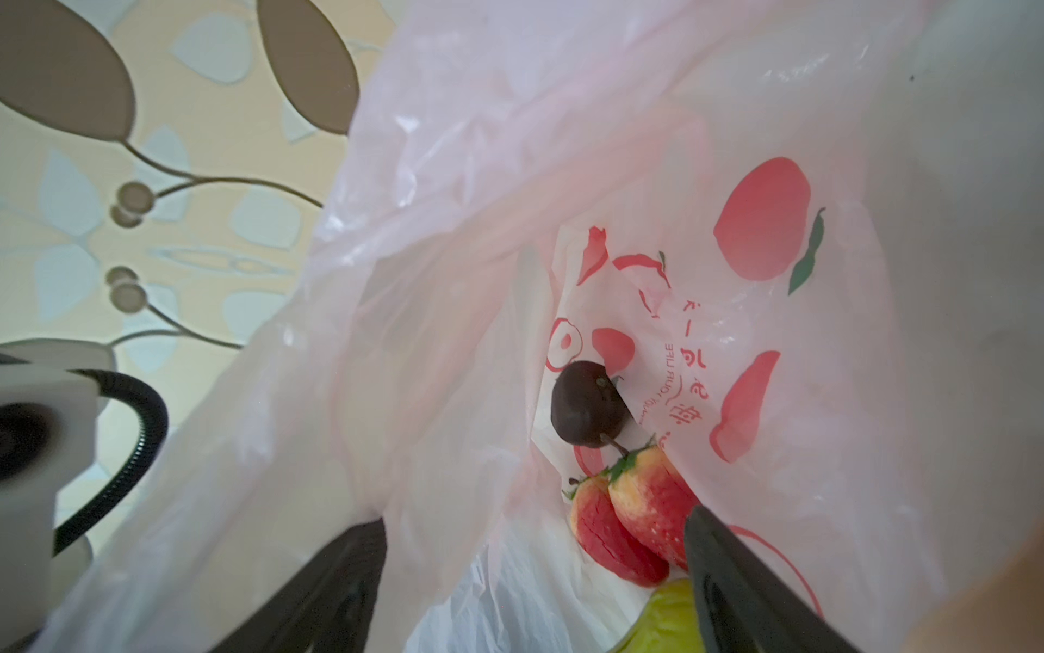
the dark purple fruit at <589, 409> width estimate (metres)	0.055
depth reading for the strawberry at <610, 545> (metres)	0.240
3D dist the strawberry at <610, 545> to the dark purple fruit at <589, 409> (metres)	0.083
